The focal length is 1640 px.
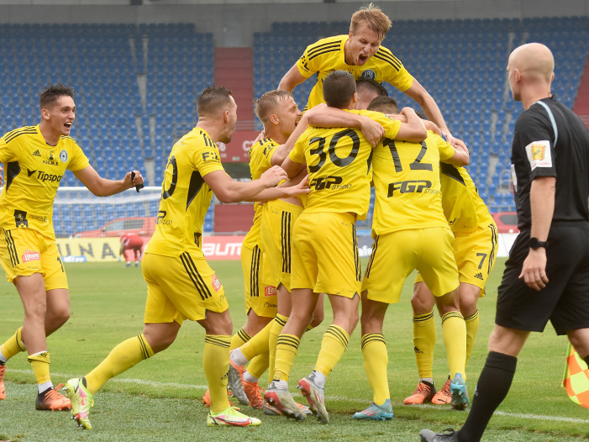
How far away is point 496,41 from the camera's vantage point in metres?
76.5

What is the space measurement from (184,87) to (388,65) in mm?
61655

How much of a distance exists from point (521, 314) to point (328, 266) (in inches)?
110

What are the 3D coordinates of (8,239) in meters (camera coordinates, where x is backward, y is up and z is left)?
(-12.89, -0.14, 2.24)

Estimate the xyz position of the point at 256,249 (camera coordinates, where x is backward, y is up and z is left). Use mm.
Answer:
(-13822, -237, 318)

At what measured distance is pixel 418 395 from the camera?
1212cm

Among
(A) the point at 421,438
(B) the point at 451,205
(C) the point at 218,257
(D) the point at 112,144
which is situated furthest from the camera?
(D) the point at 112,144

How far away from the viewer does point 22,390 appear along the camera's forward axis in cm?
1382

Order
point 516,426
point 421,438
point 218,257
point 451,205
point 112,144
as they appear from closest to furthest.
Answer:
1. point 421,438
2. point 516,426
3. point 451,205
4. point 218,257
5. point 112,144

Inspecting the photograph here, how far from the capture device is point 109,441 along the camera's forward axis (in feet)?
32.1

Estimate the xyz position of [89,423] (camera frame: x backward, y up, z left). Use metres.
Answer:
(-10.44, -1.28, 1.30)

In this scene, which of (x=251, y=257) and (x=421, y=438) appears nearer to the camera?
(x=421, y=438)

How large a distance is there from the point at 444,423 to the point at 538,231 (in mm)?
2765

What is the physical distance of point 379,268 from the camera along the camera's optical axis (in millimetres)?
11114

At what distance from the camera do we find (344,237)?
1112 centimetres

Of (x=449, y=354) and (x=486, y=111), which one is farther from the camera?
(x=486, y=111)

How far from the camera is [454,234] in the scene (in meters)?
13.4

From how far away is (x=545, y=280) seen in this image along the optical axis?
8086 millimetres

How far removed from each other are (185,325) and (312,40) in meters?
53.1

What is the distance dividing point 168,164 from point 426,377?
2694 millimetres

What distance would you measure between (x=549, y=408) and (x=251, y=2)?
66.4 m

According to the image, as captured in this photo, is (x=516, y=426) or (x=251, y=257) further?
(x=251, y=257)

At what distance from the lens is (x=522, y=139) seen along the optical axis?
8.42 m
